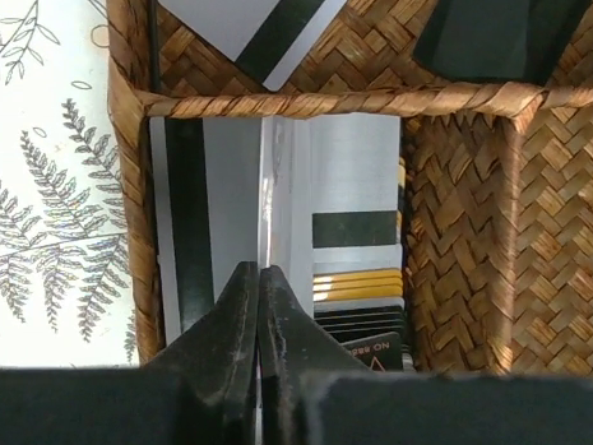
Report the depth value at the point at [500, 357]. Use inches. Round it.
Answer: 6 inches
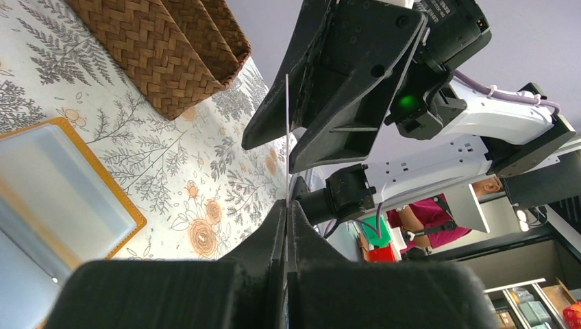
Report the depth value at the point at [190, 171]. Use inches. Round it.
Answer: 13 inches
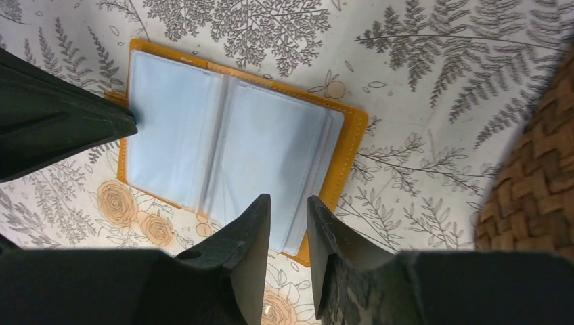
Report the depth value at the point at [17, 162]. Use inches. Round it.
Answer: 6 inches
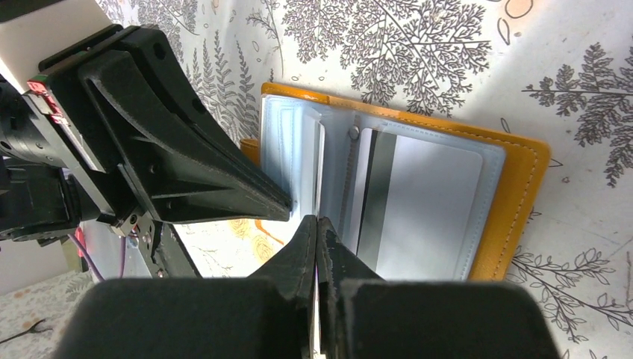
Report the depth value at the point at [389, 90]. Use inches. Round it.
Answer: 6 inches
